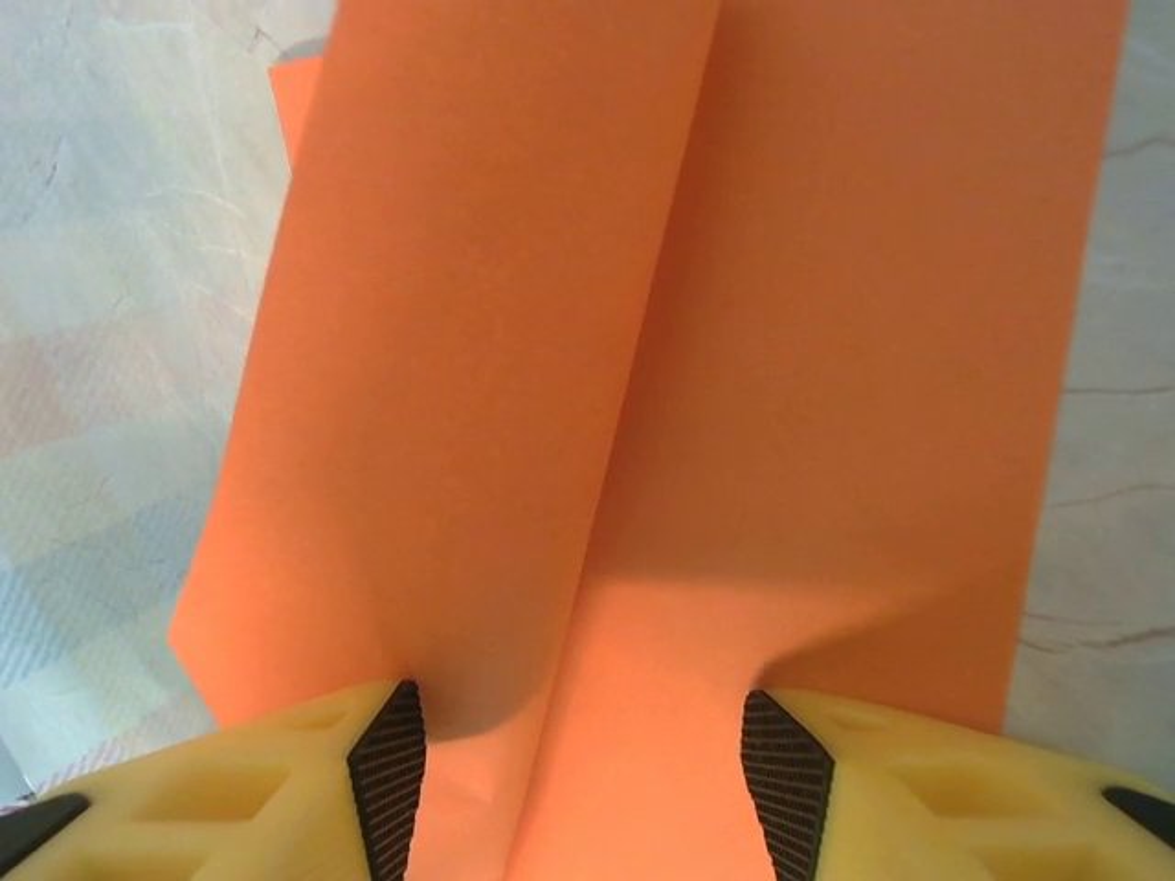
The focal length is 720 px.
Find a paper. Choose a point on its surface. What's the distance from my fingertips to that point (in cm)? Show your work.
Where the fingertips would meet: at (590, 715), depth ≈ 9.3 cm
Paper: at (698, 331), depth ≈ 7.2 cm
Ahead = object depth − fingertip depth = 7.2 − 9.3 = -2.1 cm
Right of the fingertips ≈ 1.0 cm
Down from the fingertips ≈ -4.6 cm
Total distance = √(ahead² + right² + down²) = √((-2.1)² + 1.0² + (-4.6)²) = 5.2 cm
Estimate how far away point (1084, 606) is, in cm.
6.3
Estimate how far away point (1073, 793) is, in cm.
6.1
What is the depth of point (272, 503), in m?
0.101
